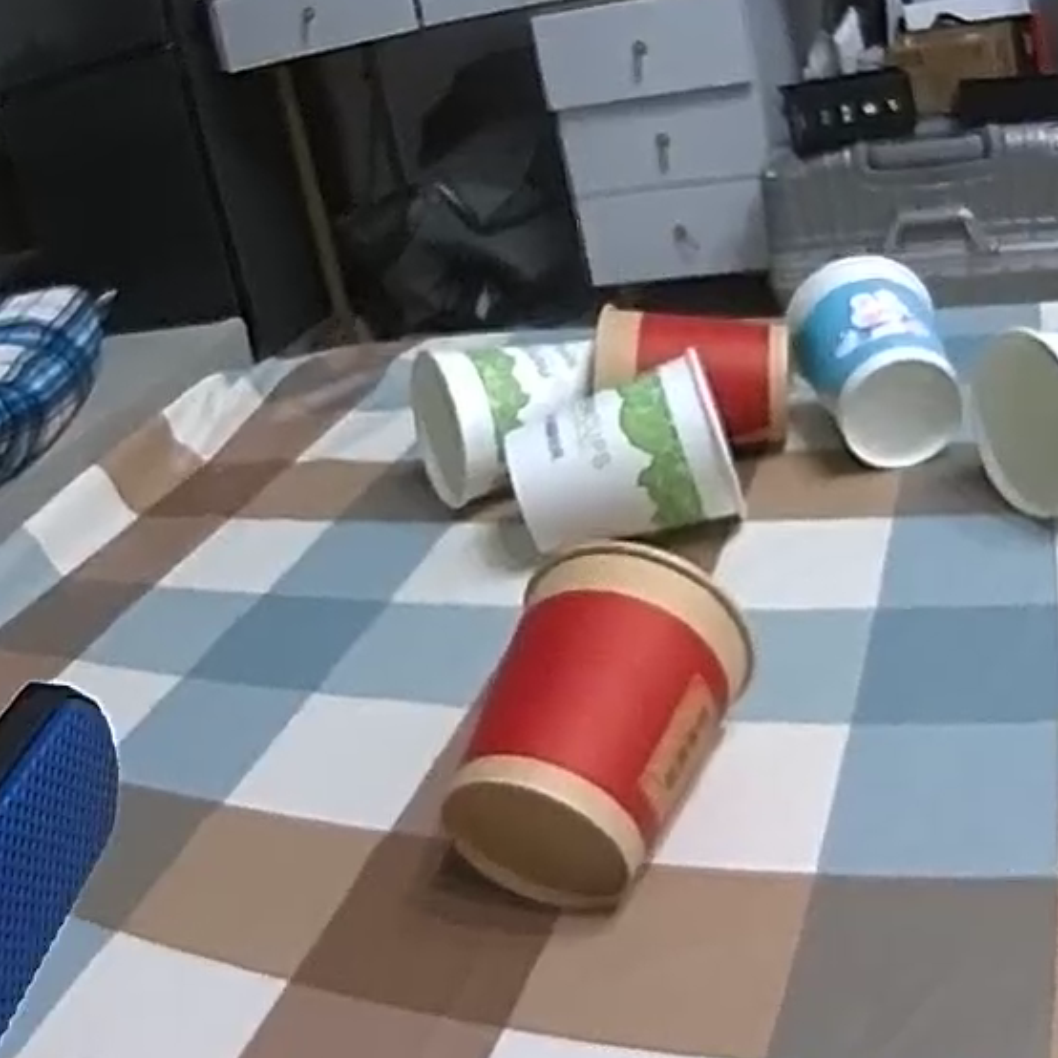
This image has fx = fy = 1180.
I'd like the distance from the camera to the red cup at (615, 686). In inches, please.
11.5 inches
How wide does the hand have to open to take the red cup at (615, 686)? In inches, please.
2.3 inches
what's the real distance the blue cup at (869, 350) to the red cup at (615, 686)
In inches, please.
9.0 inches
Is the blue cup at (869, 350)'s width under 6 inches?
yes
